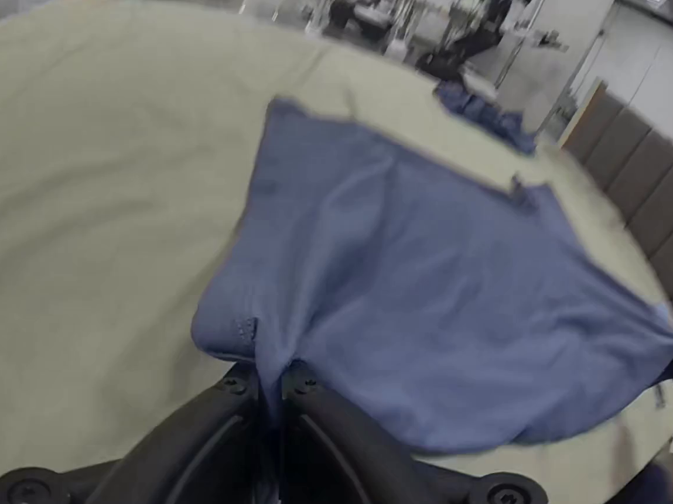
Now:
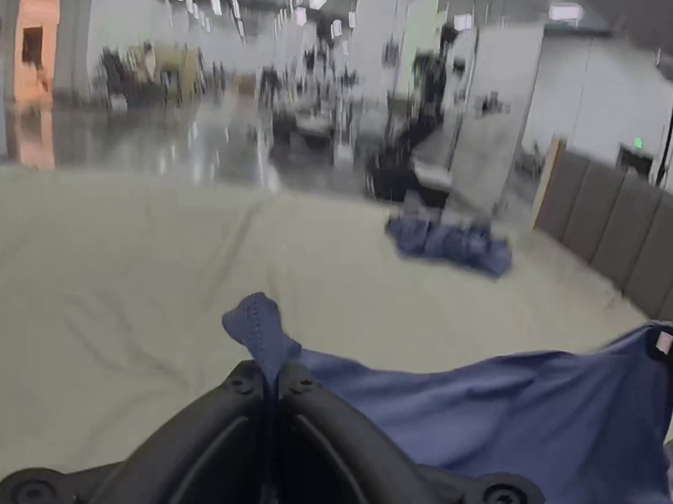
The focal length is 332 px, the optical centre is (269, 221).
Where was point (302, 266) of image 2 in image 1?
[366, 90]
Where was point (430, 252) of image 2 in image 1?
[468, 114]
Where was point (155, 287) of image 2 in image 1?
[254, 72]
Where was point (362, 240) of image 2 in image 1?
[412, 92]
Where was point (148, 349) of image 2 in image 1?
[256, 99]
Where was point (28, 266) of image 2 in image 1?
[142, 48]
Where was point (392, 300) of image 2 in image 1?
[434, 130]
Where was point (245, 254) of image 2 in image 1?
[321, 72]
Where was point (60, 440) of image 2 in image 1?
[193, 131]
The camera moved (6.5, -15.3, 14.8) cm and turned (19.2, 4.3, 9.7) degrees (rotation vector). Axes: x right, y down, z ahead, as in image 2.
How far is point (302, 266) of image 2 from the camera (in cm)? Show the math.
Match in image 1: (366, 90)
Lens distortion: too large to triangulate
Estimated depth ≈ 58.4 cm
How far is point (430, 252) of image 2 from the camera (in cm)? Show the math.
Match in image 1: (468, 114)
Lens distortion: too large to triangulate
Estimated depth ≈ 66.9 cm
